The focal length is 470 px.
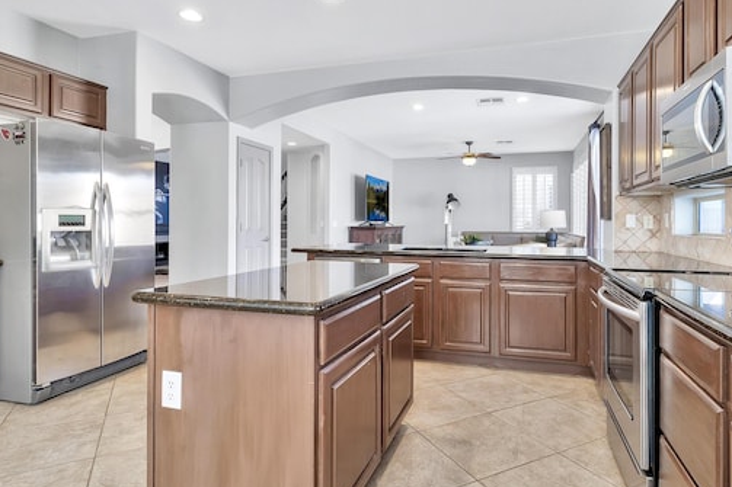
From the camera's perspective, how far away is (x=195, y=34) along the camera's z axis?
151 inches

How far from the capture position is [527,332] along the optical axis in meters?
3.49

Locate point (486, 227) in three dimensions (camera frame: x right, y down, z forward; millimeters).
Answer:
(2710, -361, 10426)

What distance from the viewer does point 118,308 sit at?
347 centimetres

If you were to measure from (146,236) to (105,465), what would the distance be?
6.13 ft

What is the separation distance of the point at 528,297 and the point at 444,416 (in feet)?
3.98

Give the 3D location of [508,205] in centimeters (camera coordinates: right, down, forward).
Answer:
(314, -83, 1020)

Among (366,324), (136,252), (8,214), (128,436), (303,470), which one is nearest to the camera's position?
(303,470)

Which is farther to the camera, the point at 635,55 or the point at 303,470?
the point at 635,55

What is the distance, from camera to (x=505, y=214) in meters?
10.2

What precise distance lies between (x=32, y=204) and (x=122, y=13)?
1564 mm

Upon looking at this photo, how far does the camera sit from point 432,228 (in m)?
10.9

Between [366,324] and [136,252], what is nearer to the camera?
[366,324]

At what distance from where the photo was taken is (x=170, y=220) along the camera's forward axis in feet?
17.3

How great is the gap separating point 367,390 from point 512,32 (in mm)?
3110

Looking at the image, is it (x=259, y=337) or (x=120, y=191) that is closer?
(x=259, y=337)

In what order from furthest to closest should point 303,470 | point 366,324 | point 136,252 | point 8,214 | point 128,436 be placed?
point 136,252 → point 8,214 → point 128,436 → point 366,324 → point 303,470

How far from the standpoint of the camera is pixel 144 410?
289 centimetres

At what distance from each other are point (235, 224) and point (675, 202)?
4035 millimetres

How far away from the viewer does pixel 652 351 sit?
162cm

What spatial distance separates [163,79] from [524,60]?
3.09 meters

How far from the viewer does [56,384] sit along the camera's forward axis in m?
3.11

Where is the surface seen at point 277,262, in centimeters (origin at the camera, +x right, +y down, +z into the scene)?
(-109, 23, 591)
